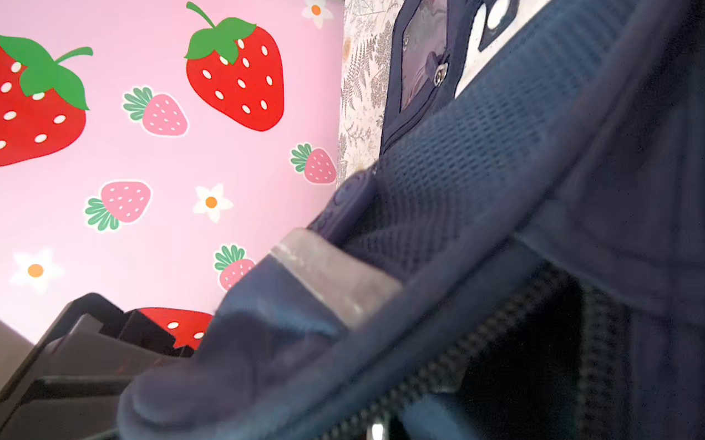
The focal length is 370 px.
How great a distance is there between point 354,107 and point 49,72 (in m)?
0.46

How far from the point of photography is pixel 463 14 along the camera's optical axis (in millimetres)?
214

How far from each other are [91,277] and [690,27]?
28.59 inches

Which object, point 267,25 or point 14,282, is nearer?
point 14,282

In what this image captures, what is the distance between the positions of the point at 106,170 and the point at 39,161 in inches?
3.29

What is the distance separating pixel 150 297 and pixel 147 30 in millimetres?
411

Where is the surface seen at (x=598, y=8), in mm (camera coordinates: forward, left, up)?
(67, -46, 37)

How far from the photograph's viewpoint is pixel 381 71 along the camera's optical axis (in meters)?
0.51

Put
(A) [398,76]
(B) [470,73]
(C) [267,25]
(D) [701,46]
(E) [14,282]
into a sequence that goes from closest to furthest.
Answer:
(D) [701,46] → (B) [470,73] → (A) [398,76] → (E) [14,282] → (C) [267,25]

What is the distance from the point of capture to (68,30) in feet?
1.99

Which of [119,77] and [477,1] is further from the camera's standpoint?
[119,77]

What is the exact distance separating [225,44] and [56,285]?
0.45 m

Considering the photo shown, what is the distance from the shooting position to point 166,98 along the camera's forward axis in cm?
65.1

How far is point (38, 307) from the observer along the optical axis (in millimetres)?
586

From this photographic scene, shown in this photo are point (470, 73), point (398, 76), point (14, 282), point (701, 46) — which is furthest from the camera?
point (14, 282)

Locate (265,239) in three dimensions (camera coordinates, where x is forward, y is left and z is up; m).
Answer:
(0.702, 0.156, -0.035)

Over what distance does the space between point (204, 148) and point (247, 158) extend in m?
0.07

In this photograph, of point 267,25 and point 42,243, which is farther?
point 267,25

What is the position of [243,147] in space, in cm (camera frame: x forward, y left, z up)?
(69.2, 19.2, 12.2)

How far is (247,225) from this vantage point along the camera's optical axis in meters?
0.69

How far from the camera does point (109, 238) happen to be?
0.62 meters

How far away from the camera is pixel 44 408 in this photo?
0.13 meters

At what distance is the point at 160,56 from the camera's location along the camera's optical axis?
0.65 metres
